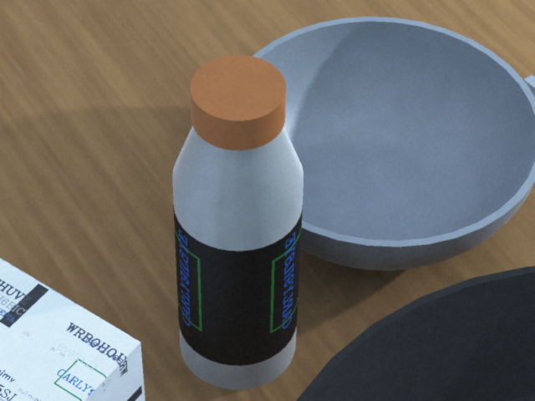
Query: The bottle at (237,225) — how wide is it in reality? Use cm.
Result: 4.3
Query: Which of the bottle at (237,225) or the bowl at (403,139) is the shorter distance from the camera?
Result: bottle
